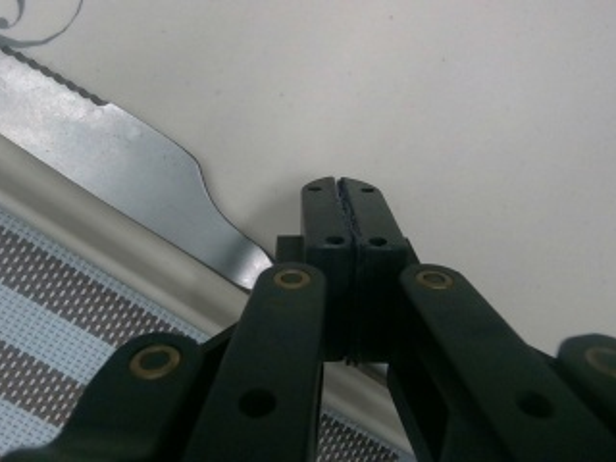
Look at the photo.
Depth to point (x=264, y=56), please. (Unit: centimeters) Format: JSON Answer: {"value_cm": 11.0}
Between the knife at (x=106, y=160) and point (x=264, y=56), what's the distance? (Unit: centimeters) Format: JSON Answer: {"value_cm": 4.8}
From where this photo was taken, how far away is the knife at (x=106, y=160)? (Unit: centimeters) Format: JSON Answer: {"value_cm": 10.2}
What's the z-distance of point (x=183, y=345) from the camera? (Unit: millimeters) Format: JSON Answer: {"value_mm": 61}
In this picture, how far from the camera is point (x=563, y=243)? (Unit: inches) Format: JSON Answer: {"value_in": 4.9}
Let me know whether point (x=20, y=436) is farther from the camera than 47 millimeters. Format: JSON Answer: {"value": true}
